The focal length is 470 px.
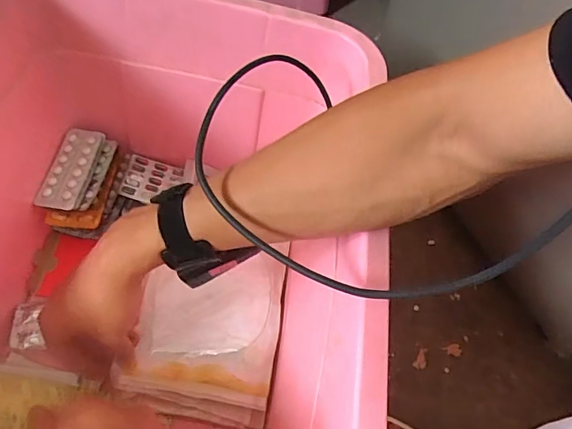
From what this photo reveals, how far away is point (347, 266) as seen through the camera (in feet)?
1.041

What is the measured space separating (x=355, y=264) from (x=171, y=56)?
0.279 m

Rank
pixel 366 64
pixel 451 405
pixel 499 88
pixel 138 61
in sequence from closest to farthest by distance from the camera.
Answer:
1. pixel 499 88
2. pixel 366 64
3. pixel 138 61
4. pixel 451 405

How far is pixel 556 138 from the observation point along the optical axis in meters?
0.213

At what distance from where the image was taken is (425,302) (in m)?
0.562

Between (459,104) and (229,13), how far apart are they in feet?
0.827

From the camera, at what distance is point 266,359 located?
45.9 centimetres

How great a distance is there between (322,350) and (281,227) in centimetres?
8.9

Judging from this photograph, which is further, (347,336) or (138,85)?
(138,85)

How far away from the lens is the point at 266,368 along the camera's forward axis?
17.95 inches

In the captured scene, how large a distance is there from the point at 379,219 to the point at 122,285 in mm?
190

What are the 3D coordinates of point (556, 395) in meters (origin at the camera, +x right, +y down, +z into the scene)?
(0.293, 0.196, 0.508)

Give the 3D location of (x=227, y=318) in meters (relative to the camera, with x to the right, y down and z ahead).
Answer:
(-0.059, 0.104, 0.466)

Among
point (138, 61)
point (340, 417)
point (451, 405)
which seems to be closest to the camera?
point (340, 417)

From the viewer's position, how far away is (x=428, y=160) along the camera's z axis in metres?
0.262

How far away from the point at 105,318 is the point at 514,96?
0.306 metres

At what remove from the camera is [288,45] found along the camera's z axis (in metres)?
0.430

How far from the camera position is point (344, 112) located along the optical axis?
27.7 centimetres

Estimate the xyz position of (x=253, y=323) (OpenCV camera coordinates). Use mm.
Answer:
(-33, 109, 470)

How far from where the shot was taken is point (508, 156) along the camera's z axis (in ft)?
0.767

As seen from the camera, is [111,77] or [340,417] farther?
[111,77]

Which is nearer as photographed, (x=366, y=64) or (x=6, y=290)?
(x=366, y=64)

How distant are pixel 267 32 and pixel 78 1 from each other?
0.169 metres
